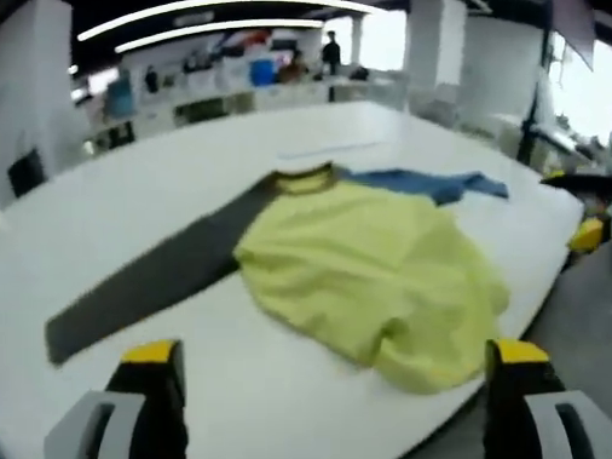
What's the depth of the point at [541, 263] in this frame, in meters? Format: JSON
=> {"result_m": 0.286}
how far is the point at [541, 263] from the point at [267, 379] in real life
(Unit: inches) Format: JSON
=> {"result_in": 17.0}
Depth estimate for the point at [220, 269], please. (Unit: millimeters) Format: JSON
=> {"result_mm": 305}
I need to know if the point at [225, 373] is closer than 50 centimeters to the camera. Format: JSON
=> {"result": true}
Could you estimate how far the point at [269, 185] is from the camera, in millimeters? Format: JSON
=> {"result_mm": 448}
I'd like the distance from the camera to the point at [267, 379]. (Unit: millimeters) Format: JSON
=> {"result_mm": 197}
